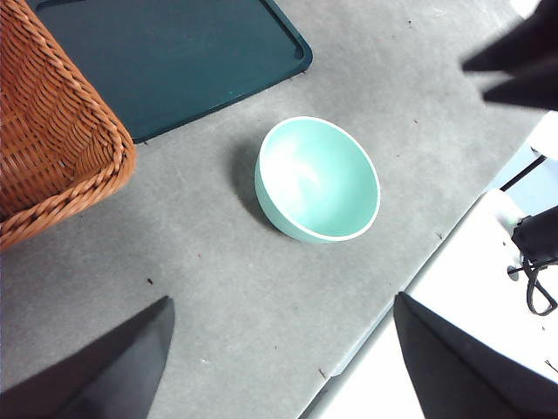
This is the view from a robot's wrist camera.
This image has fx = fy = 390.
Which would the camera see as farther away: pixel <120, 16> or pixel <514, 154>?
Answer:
pixel <514, 154>
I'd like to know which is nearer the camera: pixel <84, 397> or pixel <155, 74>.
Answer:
pixel <84, 397>
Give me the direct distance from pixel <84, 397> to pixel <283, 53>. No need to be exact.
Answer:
approx. 18 inches
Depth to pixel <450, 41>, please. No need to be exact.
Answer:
approx. 26 inches
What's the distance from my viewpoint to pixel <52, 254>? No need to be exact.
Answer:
approx. 11 inches
